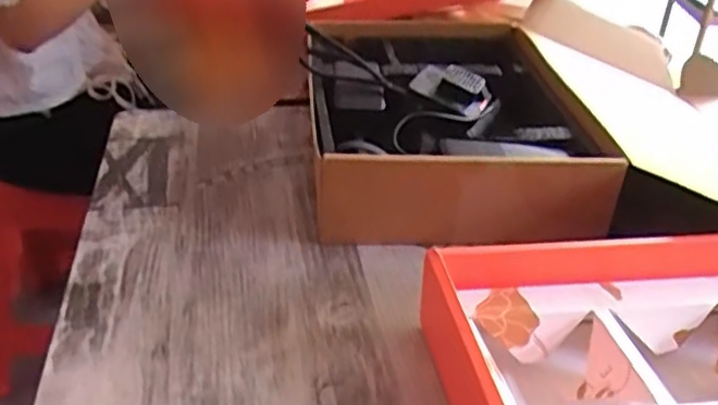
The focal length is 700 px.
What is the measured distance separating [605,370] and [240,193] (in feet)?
1.22

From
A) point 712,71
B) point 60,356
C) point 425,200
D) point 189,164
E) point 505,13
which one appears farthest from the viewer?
point 505,13

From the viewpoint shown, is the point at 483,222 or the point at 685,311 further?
the point at 483,222

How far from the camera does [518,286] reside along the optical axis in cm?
50.1

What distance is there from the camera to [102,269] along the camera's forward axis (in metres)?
0.56

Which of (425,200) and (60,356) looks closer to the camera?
(60,356)

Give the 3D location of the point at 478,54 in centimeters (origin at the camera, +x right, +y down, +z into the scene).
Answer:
(15.8, -19.5, 93.2)

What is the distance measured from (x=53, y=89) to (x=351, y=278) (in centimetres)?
87.1

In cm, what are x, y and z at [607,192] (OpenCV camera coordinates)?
(21.2, -0.9, 60.0)

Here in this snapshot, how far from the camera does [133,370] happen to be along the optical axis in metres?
0.47

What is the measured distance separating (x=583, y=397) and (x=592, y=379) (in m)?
0.01

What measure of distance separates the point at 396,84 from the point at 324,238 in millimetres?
234

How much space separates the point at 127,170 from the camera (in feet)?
2.38

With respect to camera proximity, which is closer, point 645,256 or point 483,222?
point 645,256

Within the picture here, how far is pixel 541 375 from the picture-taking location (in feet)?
1.57

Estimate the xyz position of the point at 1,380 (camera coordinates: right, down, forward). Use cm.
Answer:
(-70.7, 35.2, 139.1)

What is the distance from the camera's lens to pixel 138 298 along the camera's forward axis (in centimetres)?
53.7

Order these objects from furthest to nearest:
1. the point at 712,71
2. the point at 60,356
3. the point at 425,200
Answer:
1. the point at 712,71
2. the point at 425,200
3. the point at 60,356

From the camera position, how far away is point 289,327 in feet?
1.69

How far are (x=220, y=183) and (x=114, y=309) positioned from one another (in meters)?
0.20

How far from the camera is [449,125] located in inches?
27.39

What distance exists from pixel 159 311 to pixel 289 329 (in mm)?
100

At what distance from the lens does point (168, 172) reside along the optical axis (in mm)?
719
